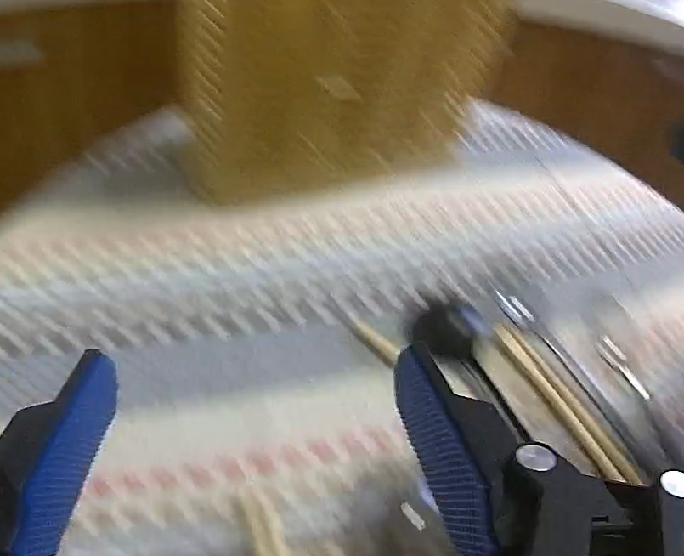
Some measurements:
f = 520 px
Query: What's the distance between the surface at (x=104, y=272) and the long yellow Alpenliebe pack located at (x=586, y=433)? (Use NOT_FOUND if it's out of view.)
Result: NOT_FOUND
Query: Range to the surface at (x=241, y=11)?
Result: Around 7.5in.
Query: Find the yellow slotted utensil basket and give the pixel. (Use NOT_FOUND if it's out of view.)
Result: (x=335, y=62)
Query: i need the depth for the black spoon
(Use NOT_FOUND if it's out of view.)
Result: Around 10.1in.
